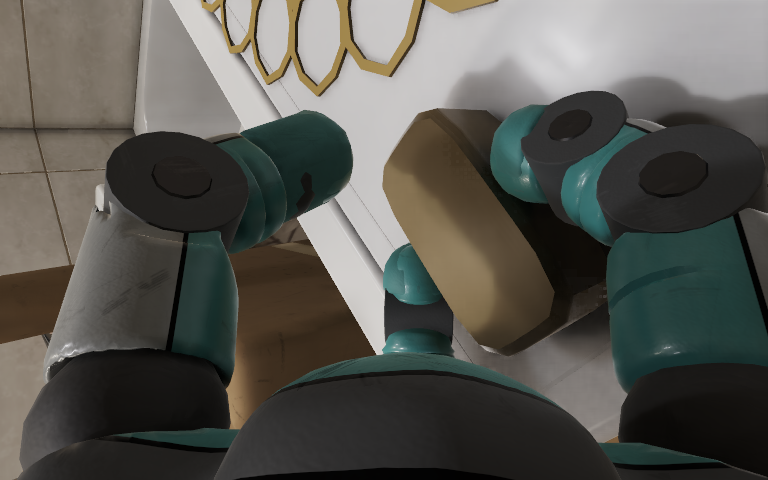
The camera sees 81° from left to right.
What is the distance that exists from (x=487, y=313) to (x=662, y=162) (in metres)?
0.058

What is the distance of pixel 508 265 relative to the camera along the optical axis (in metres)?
0.112

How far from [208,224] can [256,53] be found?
0.199m

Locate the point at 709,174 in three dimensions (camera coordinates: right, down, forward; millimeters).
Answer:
(49, -10, 69)

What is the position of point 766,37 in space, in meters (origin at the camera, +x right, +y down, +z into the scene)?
(0.075, -0.040, 0.089)

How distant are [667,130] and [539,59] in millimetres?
57

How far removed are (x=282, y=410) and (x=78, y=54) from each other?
1.474 metres

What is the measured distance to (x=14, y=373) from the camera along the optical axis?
2.903 feet

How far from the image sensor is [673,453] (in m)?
0.050

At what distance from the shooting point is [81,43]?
1.163 meters

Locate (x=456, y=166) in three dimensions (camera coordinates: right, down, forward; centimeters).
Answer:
(1.9, -1.9, 11.9)

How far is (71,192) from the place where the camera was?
46.92 inches

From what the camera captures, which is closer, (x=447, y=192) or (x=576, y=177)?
(x=576, y=177)

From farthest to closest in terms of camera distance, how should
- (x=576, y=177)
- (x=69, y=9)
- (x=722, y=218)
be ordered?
(x=69, y=9) → (x=576, y=177) → (x=722, y=218)

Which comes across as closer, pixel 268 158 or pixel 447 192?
pixel 268 158

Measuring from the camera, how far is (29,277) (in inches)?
13.71

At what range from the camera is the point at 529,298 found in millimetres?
108

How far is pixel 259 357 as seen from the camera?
29.0cm

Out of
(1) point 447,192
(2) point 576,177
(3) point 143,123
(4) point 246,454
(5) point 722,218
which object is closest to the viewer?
(4) point 246,454

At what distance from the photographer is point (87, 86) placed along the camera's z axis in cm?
125.4

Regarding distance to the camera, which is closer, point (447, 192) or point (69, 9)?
point (447, 192)
